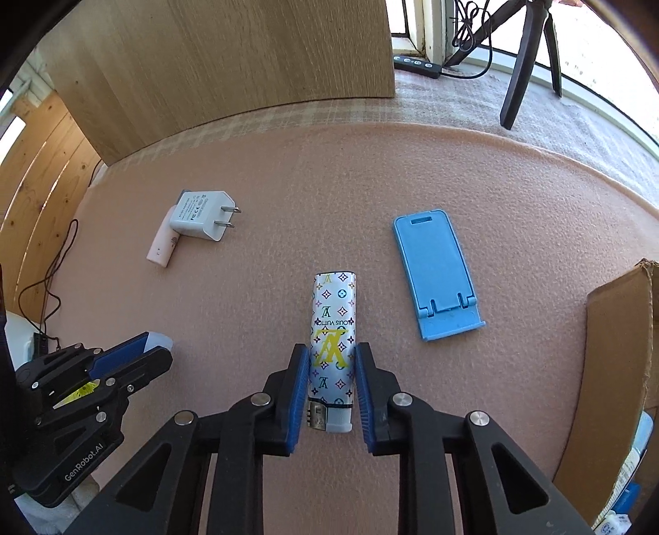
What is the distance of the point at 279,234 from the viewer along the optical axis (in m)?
0.17

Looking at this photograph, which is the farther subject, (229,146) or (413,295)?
(229,146)

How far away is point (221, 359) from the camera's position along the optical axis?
152mm

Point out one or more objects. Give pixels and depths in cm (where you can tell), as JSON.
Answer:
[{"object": "white patterned lighter", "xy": [335, 312], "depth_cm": 12.3}, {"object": "blue phone stand", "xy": [436, 271], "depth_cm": 13.4}, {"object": "cardboard box", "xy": [617, 350]}]

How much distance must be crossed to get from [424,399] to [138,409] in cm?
22.7

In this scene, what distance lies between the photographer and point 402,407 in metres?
0.07

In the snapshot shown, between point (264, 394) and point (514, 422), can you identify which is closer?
point (264, 394)

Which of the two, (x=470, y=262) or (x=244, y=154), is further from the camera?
(x=244, y=154)

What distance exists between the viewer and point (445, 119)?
17.5 cm

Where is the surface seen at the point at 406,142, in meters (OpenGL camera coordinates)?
(0.060, 0.113, -0.172)

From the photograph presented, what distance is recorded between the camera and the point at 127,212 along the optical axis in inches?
9.37

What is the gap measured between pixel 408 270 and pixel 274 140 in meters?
0.17

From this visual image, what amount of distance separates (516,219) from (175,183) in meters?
0.32

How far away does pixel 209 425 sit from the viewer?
68 millimetres

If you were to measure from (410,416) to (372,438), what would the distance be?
14 millimetres

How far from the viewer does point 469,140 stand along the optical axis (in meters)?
0.16

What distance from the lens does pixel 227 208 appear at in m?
0.17

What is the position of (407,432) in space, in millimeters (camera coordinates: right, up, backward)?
(23, -44, -65)
